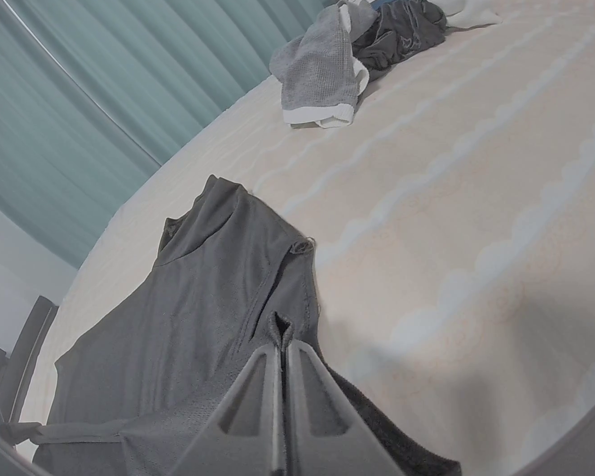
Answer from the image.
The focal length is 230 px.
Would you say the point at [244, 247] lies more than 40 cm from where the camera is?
No
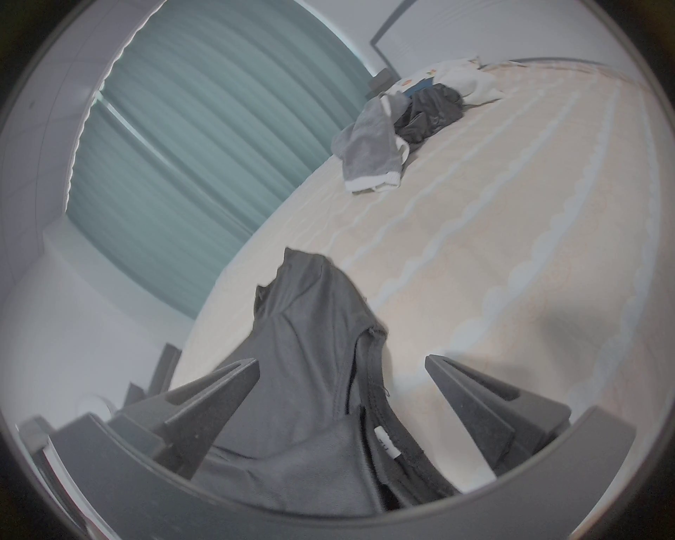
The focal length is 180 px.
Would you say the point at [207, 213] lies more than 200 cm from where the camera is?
No
